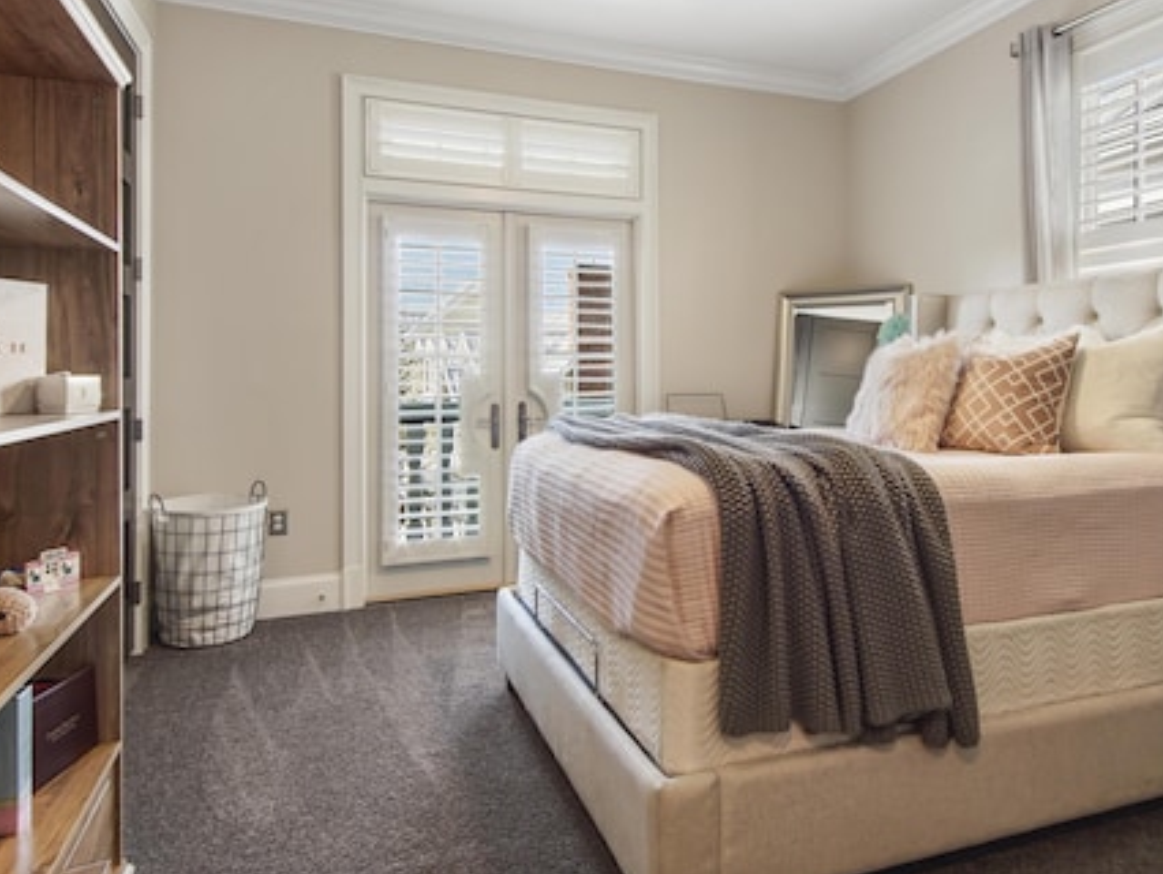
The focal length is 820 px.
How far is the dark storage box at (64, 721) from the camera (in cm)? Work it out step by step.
Edges: (39, 679), (41, 788)
Physical size: about 20.6 cm
Size in pixels = sqrt((41 - 39)^2 + (788 - 679)^2) = 109 px
Depth = focal length * physical size / size in pixels = 820 * 20.6 / 109 = 155.0 cm
